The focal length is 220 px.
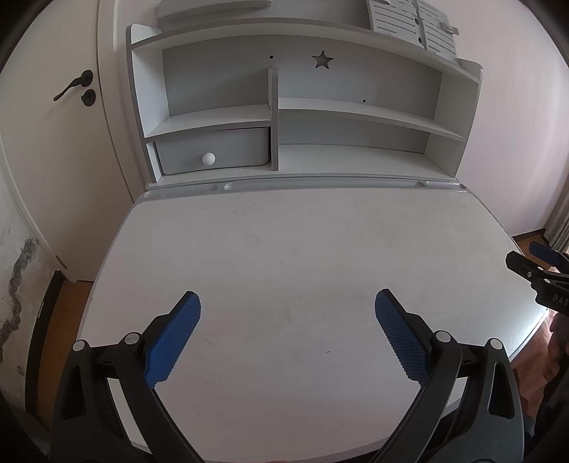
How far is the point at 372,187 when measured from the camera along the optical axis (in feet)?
1.274

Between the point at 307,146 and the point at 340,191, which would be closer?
the point at 340,191

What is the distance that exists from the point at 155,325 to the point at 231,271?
172 mm

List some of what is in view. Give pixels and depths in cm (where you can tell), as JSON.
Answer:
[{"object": "door", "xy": [53, 142]}, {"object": "white knob", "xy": [209, 159], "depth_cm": 38.1}]

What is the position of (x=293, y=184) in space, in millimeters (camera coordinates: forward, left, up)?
(382, -13, 83)

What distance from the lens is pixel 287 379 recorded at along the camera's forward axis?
0.525 feet

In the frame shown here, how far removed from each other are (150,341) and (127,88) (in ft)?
2.016

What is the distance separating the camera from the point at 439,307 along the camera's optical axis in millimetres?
204

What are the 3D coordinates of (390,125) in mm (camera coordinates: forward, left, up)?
(504, -288, 293)

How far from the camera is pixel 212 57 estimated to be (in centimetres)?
34.8

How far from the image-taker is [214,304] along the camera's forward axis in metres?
0.213

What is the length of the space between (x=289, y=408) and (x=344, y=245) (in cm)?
20.3

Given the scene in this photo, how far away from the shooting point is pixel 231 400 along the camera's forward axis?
0.142 meters

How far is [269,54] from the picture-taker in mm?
363

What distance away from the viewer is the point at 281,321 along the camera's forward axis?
0.664 ft

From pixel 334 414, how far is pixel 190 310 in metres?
0.150

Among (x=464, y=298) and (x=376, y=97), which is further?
(x=376, y=97)

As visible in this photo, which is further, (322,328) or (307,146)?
(307,146)
